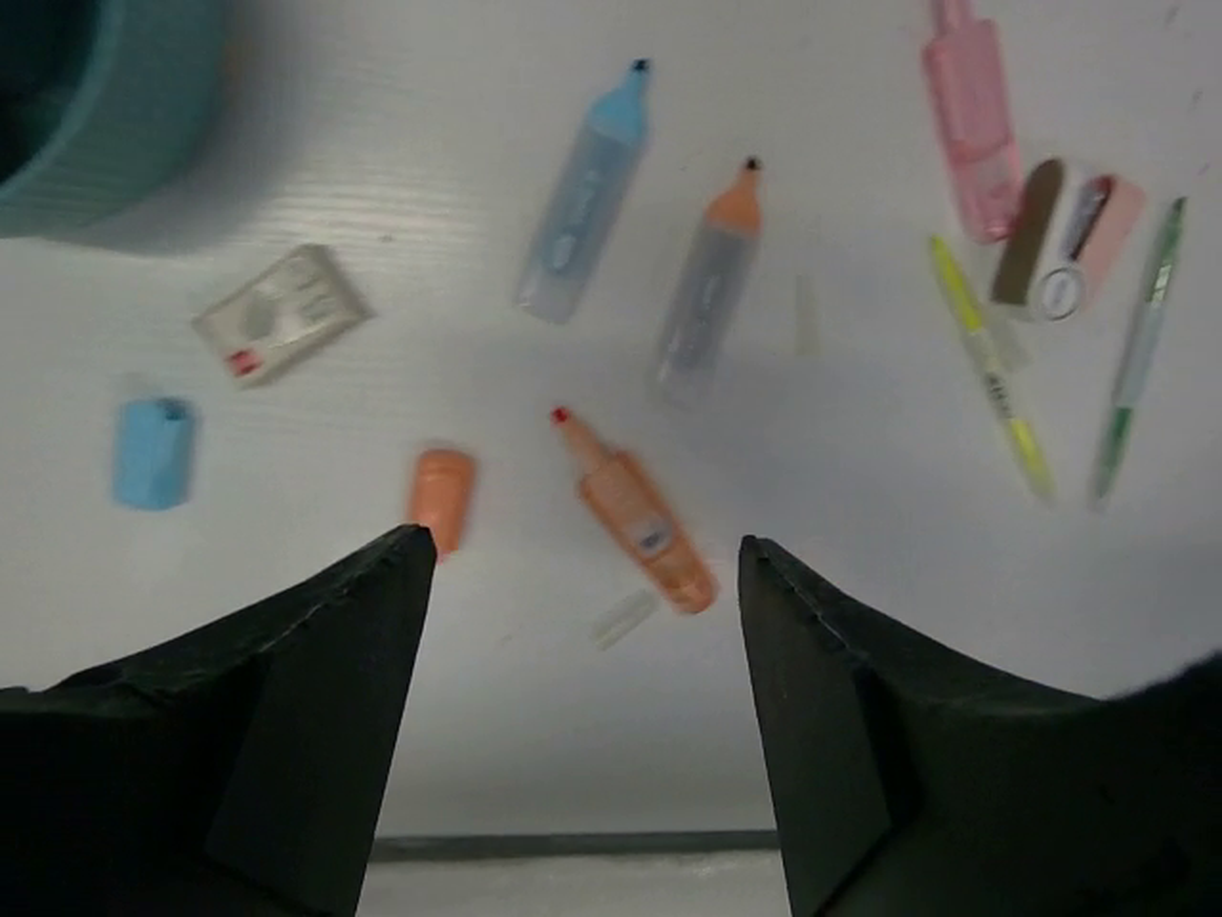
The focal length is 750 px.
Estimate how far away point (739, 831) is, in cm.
39.0
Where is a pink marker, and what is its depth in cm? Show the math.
Location: (970, 115)
Opposite edges: (937, 127), (1009, 114)
Apparent span = √((1009 − 937)² + (127 − 114)²) = 73 px
Actual span ≈ 2.8 cm
Distance from the camera = focal length × actual span / apparent span = 750 × 2.8 / 73 = 28.8 cm
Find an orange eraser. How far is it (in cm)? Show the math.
Location: (442, 493)
Opposite edges: (407, 497), (469, 508)
Apparent span = √((469 − 407)² + (508 − 497)²) = 63 px
Actual span ≈ 2.6 cm
Distance from the camera = focal length × actual span / apparent span = 750 × 2.6 / 63 = 31.0 cm
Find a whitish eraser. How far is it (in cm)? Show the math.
Location: (281, 314)
Opposite edges: (220, 359), (344, 274)
Apparent span = √((344 − 220)² + (359 − 274)²) = 150 px
Actual span ≈ 5.6 cm
Distance from the camera = focal length × actual span / apparent span = 750 × 5.6 / 150 = 28.0 cm
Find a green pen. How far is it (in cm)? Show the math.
Location: (1140, 354)
Opposite edges: (1095, 502), (1182, 198)
Apparent span = √((1182 − 1095)² + (502 − 198)²) = 316 px
Actual span ≈ 14.1 cm
Distance from the camera = focal length × actual span / apparent span = 750 × 14.1 / 316 = 33.5 cm
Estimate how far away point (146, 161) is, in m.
0.229
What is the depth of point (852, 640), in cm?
9.1
